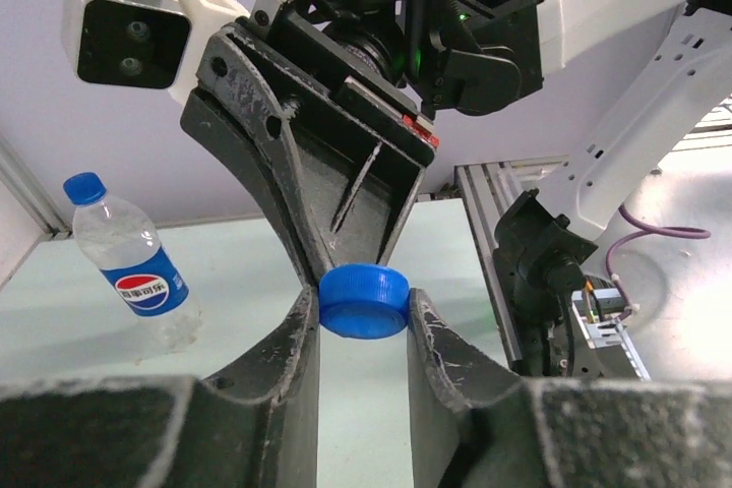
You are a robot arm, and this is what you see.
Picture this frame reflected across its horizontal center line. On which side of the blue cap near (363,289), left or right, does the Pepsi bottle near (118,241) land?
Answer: left
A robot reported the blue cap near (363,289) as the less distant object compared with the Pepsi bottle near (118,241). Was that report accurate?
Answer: yes
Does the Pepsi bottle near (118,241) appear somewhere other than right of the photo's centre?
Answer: yes
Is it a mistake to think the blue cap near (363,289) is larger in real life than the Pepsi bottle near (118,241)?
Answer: yes
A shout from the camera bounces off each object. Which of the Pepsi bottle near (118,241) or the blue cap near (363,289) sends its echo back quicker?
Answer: the blue cap
